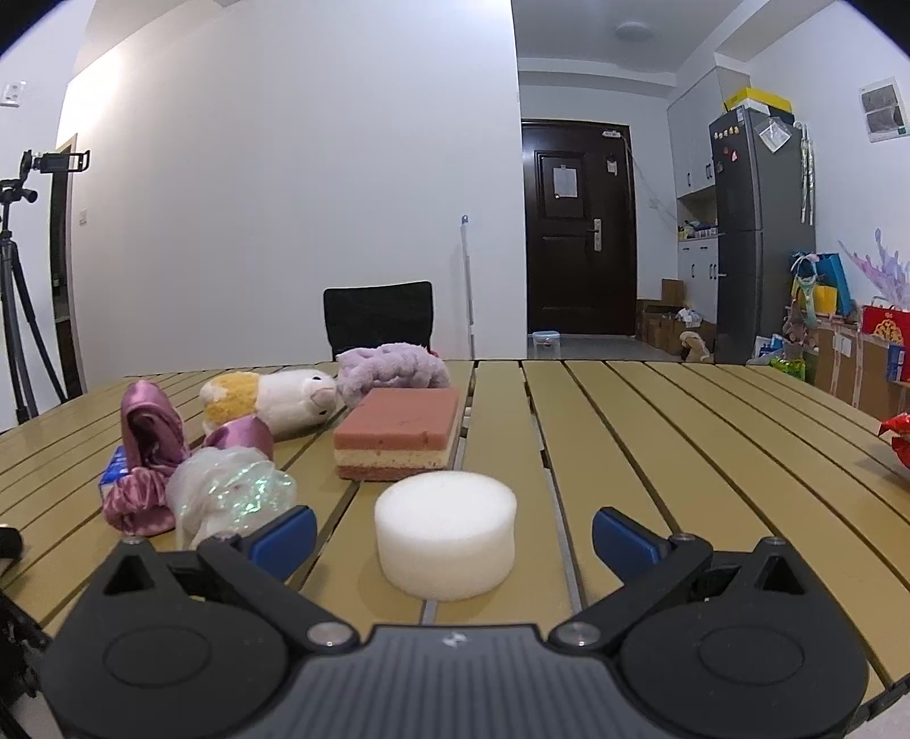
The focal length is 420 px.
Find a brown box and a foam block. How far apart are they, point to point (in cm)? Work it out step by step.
Brown box: pixel (671, 288), depth ~ 358.5 cm
Foam block: pixel (443, 527), depth ~ 15.6 cm
Gap across the image ~ 240.5 cm
Depth gap = 358.5 - 15.6 = 342.9 cm
Straight-line distance = sqrt(gap across the image**2 + depth gap**2) = sqrt(240.5**2 + 342.9**2) = 418.8 cm
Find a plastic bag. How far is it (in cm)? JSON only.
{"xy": [232, 488], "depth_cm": 15.5}
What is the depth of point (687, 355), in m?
2.846
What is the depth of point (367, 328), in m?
1.284
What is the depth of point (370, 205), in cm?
158.9
